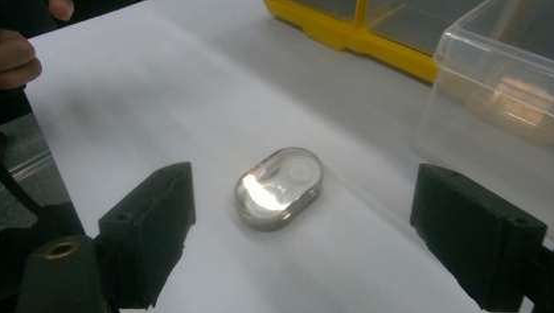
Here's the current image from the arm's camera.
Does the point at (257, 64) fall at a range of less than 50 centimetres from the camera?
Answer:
yes
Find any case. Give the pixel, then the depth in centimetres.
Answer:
(279, 186), 18.2 centimetres
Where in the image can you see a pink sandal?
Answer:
not in frame
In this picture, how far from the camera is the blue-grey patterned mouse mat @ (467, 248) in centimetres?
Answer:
no blue-grey patterned mouse mat in this image
